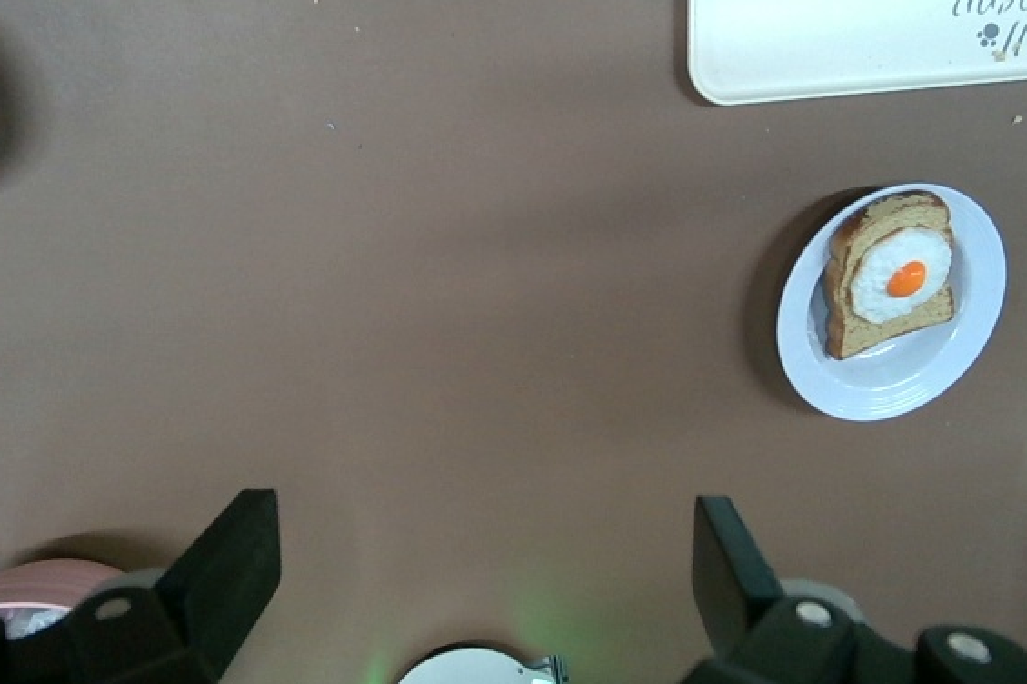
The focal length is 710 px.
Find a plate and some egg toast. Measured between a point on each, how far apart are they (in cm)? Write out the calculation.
Plate: pixel (897, 377), depth: about 64.7 cm
Egg toast: pixel (873, 279), depth: about 57.7 cm
Gap across the image: about 10.8 cm
Depth gap = 64.7 - 57.7 = 7.0 cm
Total distance = sqrt(gap across the image^2 + depth gap^2) = sqrt(10.8^2 + 7.0^2) = 12.9 cm
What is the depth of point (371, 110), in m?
0.51
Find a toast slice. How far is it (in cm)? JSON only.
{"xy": [851, 333], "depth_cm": 61.1}
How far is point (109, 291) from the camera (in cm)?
51.8
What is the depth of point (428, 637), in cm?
66.6
